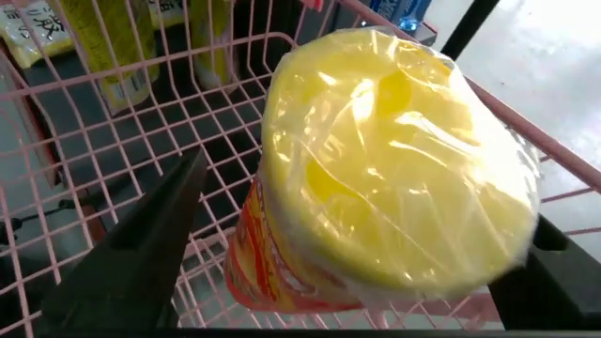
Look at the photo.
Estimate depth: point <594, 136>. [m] 1.495
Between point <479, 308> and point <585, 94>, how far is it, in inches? 79.6
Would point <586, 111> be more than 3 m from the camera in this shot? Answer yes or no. no
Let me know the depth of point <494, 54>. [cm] 173.2
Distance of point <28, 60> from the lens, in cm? 39.0
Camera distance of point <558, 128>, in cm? 150.0
